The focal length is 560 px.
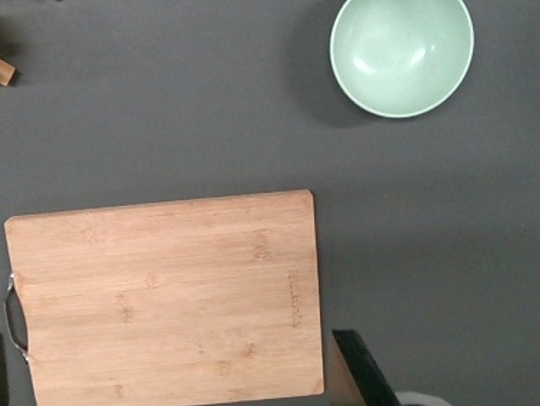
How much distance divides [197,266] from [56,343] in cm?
18.4

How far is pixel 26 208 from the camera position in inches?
22.74

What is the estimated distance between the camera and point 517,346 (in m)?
0.686

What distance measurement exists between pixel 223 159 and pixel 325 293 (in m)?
0.192

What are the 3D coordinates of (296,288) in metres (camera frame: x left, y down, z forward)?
(-0.027, 0.092, 0.622)

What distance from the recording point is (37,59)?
0.538 m

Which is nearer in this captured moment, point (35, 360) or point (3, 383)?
point (3, 383)

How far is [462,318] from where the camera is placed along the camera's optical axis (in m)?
0.669

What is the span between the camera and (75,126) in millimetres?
561

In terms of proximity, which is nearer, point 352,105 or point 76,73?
point 76,73

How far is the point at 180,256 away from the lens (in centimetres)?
59.8

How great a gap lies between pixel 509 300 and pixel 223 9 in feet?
1.493

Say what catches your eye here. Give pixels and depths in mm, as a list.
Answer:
- bamboo cutting board [167, 302]: 611 mm

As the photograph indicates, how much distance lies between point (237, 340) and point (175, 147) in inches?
8.94

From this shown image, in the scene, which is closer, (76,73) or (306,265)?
(76,73)

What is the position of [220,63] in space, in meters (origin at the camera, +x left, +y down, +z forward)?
(0.051, -0.144, 0.561)

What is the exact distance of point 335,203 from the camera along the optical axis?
0.616 metres

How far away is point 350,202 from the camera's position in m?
0.617
